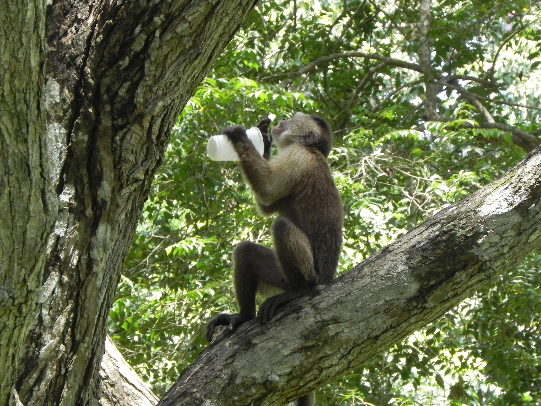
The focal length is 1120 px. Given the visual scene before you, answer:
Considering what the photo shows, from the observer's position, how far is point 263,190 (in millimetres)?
9484

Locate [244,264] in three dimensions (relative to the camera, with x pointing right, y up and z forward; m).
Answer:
(-0.21, -0.49, 8.94)

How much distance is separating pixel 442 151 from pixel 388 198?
101 centimetres

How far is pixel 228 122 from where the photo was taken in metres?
13.8

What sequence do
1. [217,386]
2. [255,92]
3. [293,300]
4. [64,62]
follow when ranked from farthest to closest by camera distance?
[255,92], [293,300], [217,386], [64,62]

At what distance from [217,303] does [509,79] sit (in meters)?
8.48

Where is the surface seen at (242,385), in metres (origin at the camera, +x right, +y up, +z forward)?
(-0.14, -0.91, 5.55)

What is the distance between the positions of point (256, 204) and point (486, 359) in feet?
10.2

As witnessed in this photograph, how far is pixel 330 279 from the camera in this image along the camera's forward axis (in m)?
8.80

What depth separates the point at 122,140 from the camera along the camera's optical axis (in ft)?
15.7

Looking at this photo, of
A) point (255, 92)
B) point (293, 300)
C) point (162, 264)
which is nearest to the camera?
point (293, 300)

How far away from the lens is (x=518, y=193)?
6020 millimetres

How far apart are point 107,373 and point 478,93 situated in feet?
40.0

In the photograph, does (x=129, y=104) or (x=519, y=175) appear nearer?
(x=129, y=104)

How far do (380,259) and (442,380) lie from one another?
6890 millimetres

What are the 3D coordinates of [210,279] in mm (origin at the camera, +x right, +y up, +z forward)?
(-715, -907, 13281)

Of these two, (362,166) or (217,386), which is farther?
(362,166)

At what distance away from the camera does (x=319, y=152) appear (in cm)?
1050

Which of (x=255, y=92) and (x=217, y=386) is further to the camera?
(x=255, y=92)

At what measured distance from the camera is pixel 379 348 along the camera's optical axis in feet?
19.2

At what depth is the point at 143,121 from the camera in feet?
15.8

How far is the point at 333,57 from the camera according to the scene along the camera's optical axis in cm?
1691

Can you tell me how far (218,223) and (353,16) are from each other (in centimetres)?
485
